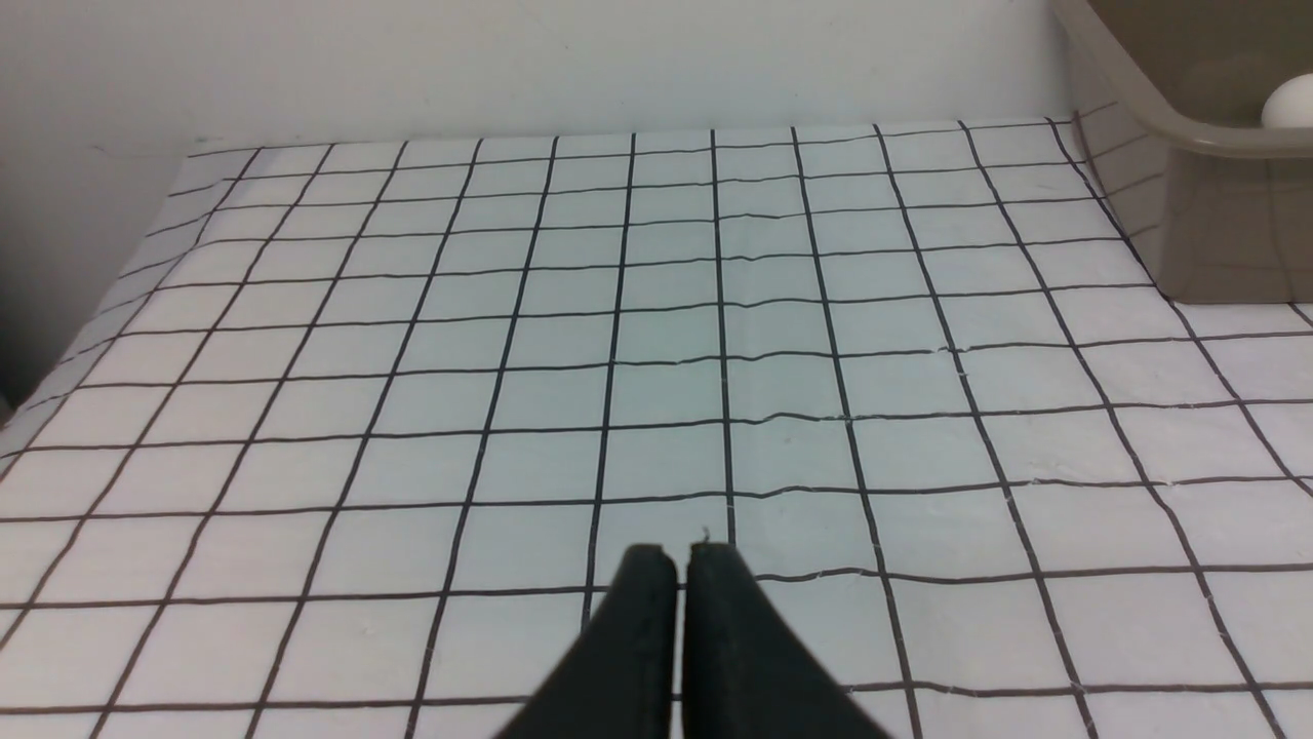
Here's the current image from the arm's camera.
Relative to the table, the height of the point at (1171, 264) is 2.2 cm.
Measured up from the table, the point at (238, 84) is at 3.7 cm.
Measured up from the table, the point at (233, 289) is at 0.0 cm.
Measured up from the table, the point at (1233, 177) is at 6.6 cm.
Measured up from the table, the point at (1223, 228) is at 4.3 cm.
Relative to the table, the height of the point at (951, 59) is 3.8 cm.
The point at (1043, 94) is 1.5 cm above the table.
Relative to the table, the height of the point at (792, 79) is 2.9 cm.
